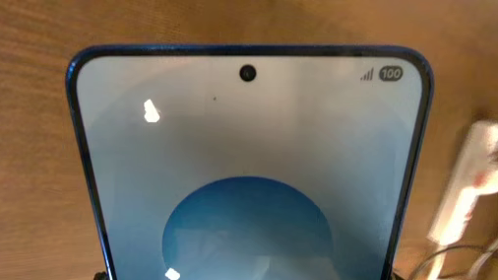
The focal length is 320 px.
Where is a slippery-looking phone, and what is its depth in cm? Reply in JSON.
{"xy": [249, 142], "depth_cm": 6.8}
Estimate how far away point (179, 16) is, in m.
0.223
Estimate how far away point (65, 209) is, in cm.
22.4
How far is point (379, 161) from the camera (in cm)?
7.0
